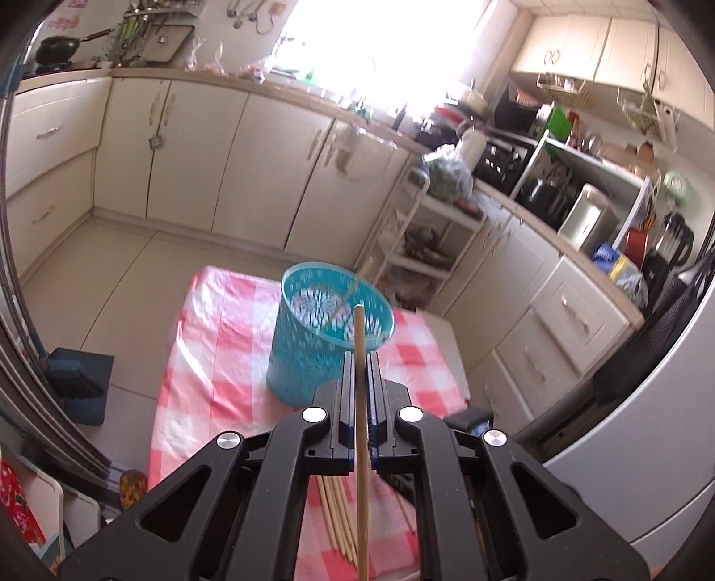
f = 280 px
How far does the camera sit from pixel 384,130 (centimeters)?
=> 101
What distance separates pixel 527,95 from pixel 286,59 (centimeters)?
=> 149
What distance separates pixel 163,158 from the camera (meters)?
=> 0.88
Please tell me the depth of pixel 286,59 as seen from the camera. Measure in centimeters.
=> 115
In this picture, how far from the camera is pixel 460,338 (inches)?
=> 45
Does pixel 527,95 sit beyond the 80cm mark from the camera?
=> Yes
